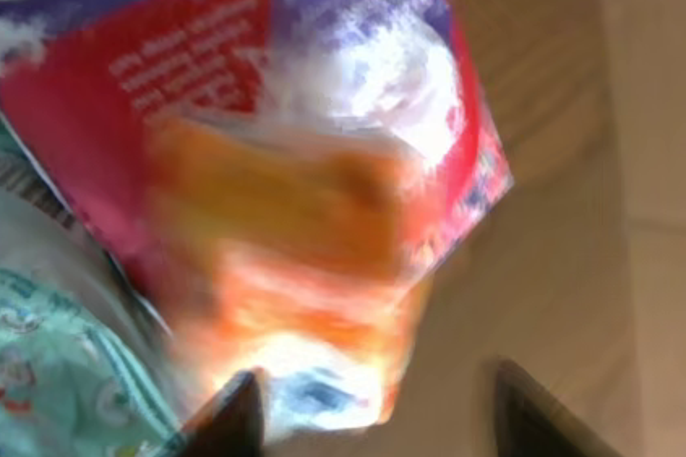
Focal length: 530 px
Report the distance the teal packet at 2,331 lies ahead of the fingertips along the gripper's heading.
The approach-axis offset between the TCP and the teal packet at 2,331 is 1.6 cm.

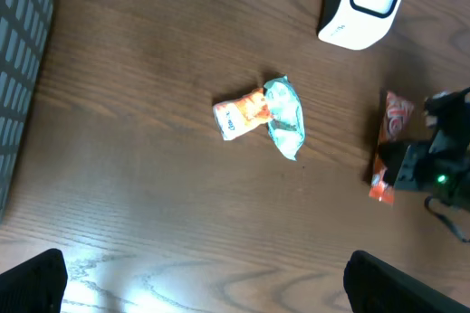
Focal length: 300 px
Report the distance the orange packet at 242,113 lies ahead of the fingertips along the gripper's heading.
The approach-axis offset between the TCP and the orange packet at 242,113 is 31.7 cm.

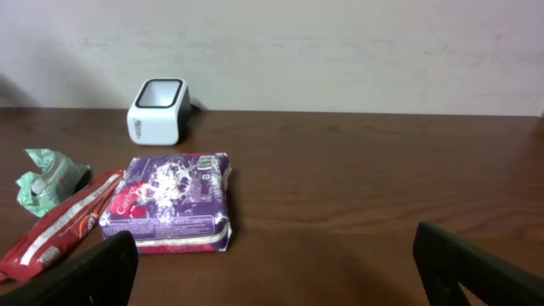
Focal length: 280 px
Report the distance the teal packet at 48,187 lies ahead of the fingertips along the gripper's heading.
The approach-axis offset between the TCP and the teal packet at 48,187 is 20.2 cm.

